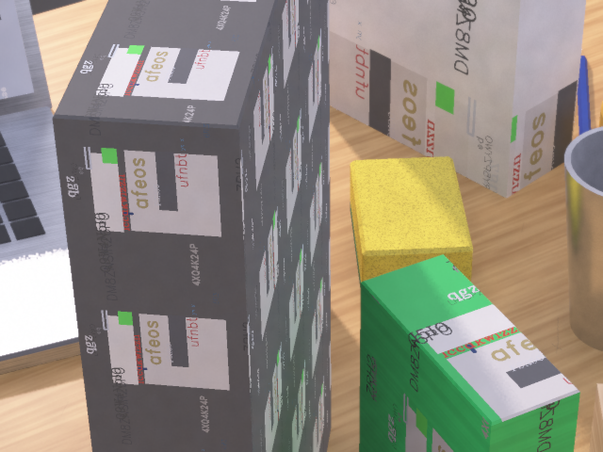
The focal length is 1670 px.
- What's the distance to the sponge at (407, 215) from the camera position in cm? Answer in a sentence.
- It's about 87.8 cm away.
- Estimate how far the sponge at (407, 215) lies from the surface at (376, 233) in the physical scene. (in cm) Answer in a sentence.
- It comes to 2.3 cm.
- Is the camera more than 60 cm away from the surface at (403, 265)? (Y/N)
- Y.
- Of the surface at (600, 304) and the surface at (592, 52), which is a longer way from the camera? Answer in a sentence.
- My answer is the surface at (592, 52).
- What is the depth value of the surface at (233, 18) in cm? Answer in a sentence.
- The surface at (233, 18) sits about 50.5 cm away.
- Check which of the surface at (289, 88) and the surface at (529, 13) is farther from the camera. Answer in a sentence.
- That would be the surface at (529, 13).
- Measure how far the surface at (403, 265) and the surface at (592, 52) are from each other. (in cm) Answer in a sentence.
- It comes to 29.2 cm.
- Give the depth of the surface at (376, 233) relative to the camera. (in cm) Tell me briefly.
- Roughly 86.5 cm from the viewpoint.
